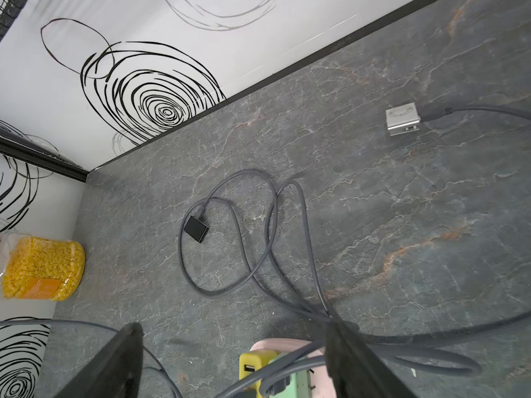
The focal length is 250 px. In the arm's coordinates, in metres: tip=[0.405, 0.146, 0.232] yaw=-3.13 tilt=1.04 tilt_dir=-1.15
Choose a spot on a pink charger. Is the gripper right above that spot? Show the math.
Pink charger: at (319, 384)
Where the gripper would land: (353, 328)
Error right in the picture ≈ -0.035 m
Error up in the picture ≈ -0.046 m
Picture right, in the arm's axes = (cos(yaw), sin(yaw)) = (cos(-3.13), sin(-3.13)) = (-1.000, -0.012)
Picture up, in the arm's axes = (-sin(yaw), cos(yaw)) = (0.012, -1.000)
Move = error right × picture right + error up × picture up = -0.035 × (-1.000, -0.012) + (-0.046) × (0.012, -1.000) = (0.034, 0.046) m
New position = tip + move = (0.405, 0.146) + (0.034, 0.046) = (0.439, 0.192) m
Length of the move = √(0.034² + 0.046²) = 0.057 m
Lined up (within 0.02 m)? 0.057 ≥ 0.02, so no
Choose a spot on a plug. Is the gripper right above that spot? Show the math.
Plug: at (255, 360)
Where the gripper would land: (353, 328)
Error right in the picture ≈ -0.076 m
Error up in the picture ≈ -0.025 m
Picture right, in the arm's axes = (cos(yaw), sin(yaw)) = (cos(-3.13), sin(-3.13)) = (-1.000, -0.012)
Picture up, in the arm's axes = (-sin(yaw), cos(yaw)) = (0.012, -1.000)
Move = error right × picture right + error up × picture up = -0.076 × (-1.000, -0.012) + (-0.025) × (0.012, -1.000) = (0.076, 0.026) m
New position = tip + move = (0.405, 0.146) + (0.076, 0.026) = (0.481, 0.172) m
Length of the move = √(0.076² + 0.026²) = 0.080 m
Lined up (within 0.02 m)? 0.080 ≥ 0.02, so no
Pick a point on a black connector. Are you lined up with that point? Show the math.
Black connector: at (196, 228)
Where the gripper would land: (353, 328)
Error right in the picture ≈ -0.218 m
Error up in the picture ≈ 0.136 m
Picture right, in the arm's axes = (cos(yaw), sin(yaw)) = (cos(-3.13), sin(-3.13)) = (-1.000, -0.012)
Picture up, in the arm's axes = (-sin(yaw), cos(yaw)) = (0.012, -1.000)
Move = error right × picture right + error up × picture up = -0.218 × (-1.000, -0.012) + 0.136 × (0.012, -1.000) = (0.220, -0.133) m
New position = tip + move = (0.405, 0.146) + (0.220, -0.133) = (0.625, 0.013) m
Length of the move = √(0.220² + (-0.133)²) = 0.257 m
Lined up (within 0.02 m)? 0.257 ≥ 0.02, so no
